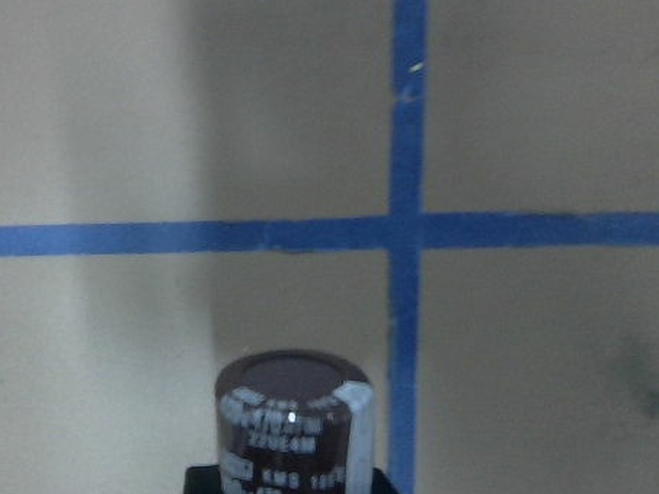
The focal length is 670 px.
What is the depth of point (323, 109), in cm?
20.2
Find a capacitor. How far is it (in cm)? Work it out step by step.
Pixel: (296, 417)
Edges: (221, 481), (370, 481)
Span in pixels = 370 − 221 = 149 px
Real span ≈ 2.9 cm
Distance = focal length × real span / span in pixels = 670 × 2.9 / 149 = 13.0 cm
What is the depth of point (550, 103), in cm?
19.8
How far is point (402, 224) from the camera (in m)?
0.206
